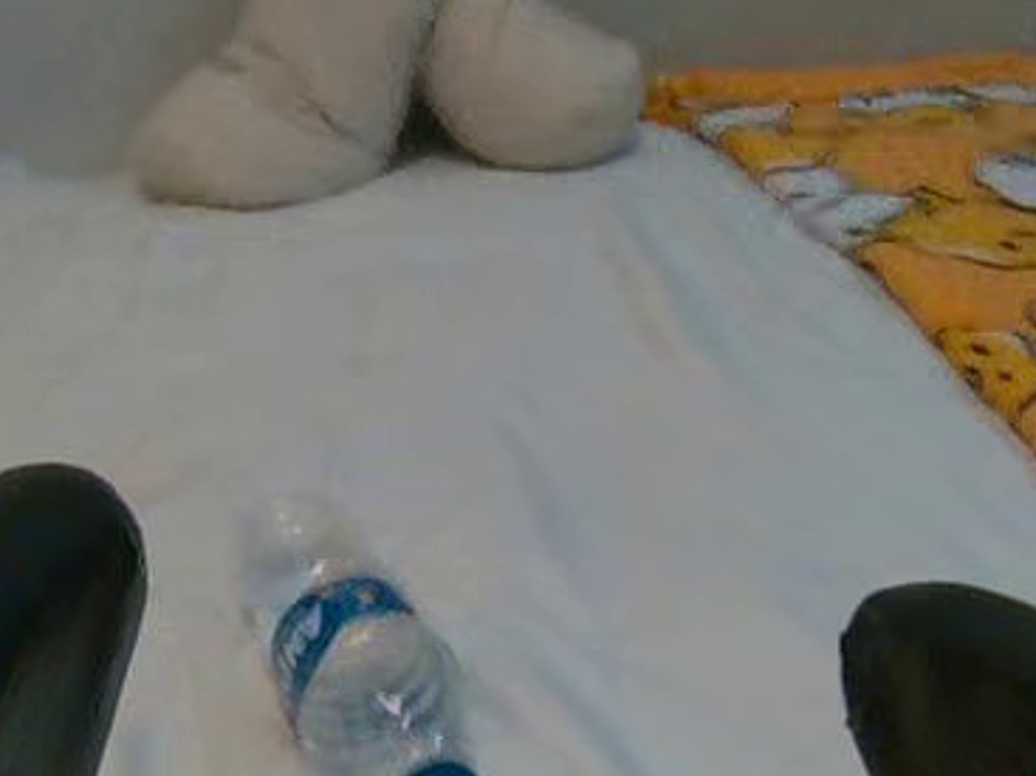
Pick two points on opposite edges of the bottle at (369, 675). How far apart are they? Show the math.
Real size ~ 6.3 cm
Edge pixels: (283, 708), (444, 648)
Apparent size = sqrt((444 - 283)**2 + (708 - 648)**2) = 172 px
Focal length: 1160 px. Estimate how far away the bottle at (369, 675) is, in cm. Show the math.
Distance = focal length * real size / apparent size = 1160 * 6.3 / 172 = 42.5 cm
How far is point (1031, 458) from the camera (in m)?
0.566
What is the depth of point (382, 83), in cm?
101.7
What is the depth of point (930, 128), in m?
1.022
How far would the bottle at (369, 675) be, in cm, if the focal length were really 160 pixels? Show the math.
Distance = focal length * real size / apparent size = 160 * 6.3 / 172 = 5.9 cm
